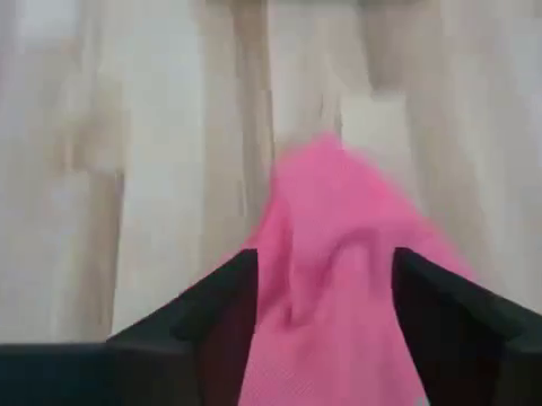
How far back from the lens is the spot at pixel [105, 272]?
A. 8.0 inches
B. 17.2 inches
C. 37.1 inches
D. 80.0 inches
A
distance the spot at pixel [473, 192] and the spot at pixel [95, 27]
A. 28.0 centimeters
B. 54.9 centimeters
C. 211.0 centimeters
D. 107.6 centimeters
A
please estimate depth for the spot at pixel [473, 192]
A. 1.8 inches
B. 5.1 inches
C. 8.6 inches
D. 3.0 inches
C
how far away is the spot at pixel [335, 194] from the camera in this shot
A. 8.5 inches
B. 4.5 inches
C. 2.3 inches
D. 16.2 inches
A
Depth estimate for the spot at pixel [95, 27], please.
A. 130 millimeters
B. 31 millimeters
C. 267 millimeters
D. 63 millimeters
C
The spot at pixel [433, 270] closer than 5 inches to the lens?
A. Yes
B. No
A
